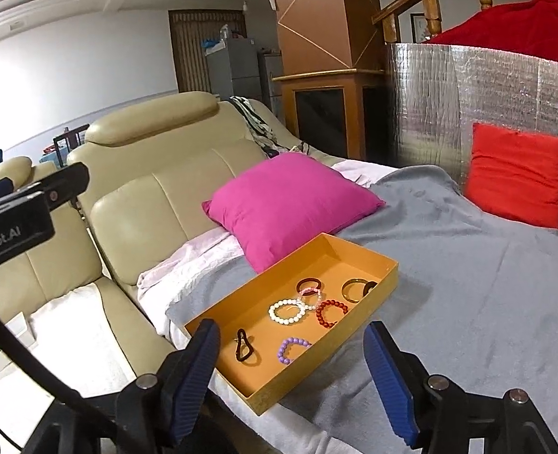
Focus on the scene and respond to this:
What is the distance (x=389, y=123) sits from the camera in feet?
4.051

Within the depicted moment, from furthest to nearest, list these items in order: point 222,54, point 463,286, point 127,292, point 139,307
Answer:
point 222,54
point 127,292
point 139,307
point 463,286

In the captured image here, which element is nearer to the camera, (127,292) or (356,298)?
(356,298)

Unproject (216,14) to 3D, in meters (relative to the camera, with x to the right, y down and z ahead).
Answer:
(-1.161, -3.879, 4.211)

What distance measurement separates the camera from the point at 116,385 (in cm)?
42.8

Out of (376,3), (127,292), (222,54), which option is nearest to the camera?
(127,292)

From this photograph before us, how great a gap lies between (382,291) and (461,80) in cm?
98.8

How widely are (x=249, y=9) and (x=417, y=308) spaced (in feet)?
17.982

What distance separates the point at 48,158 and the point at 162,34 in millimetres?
2713

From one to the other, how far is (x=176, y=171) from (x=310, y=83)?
72.2cm

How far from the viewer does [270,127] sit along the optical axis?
1.233 metres

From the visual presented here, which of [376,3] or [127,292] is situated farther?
[376,3]

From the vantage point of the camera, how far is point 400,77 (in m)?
1.087

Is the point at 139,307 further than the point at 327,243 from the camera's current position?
Yes

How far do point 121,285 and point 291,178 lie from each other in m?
0.640

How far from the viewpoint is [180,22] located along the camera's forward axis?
381.0cm

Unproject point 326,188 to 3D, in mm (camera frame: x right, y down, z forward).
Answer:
(124, -102, 752)

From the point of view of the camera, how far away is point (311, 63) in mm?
1150

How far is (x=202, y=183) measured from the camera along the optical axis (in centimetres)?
91.0

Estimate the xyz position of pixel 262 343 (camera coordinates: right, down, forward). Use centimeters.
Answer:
(-2.9, 20.1, 47.8)

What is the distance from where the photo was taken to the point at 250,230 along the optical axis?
0.686 meters

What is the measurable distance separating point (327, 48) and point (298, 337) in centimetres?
113.1

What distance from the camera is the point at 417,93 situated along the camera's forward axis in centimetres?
107.2
